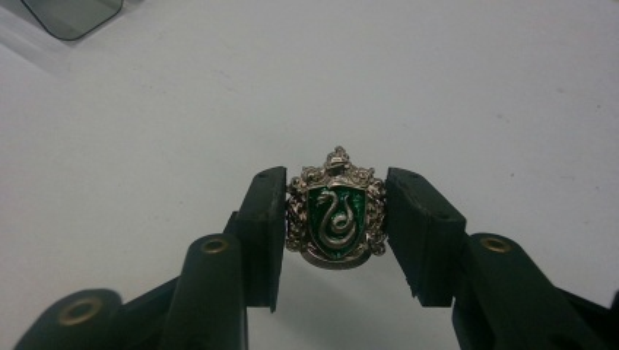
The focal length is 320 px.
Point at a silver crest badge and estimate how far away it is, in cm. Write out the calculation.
Location: (336, 200)
Opposite edges: (288, 207), (384, 207)
Size in the image = 384 - 288 = 96 px
Real size ~ 2.8 cm
Distance from the camera = focal length * real size / size in the image = 320 * 2.8 / 96 = 9.3 cm
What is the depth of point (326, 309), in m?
0.139
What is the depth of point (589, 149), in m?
0.184
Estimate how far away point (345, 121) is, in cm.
19.1
